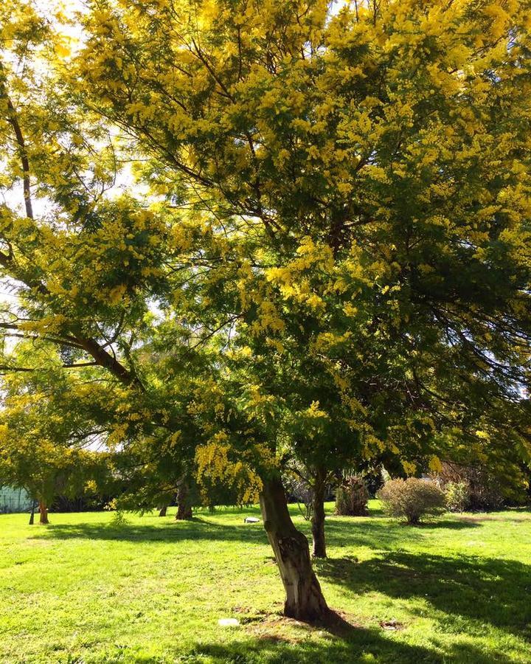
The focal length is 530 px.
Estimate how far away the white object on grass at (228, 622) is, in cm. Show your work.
Opposite edges: (218, 622), (239, 622)
Actual size ≈ 27.6 cm
Size in pixels = 239 − 218 = 21 px
Depth = focal length × actual size ÷ size in pixels = 530 × 27.6 ÷ 21 = 696.6 cm
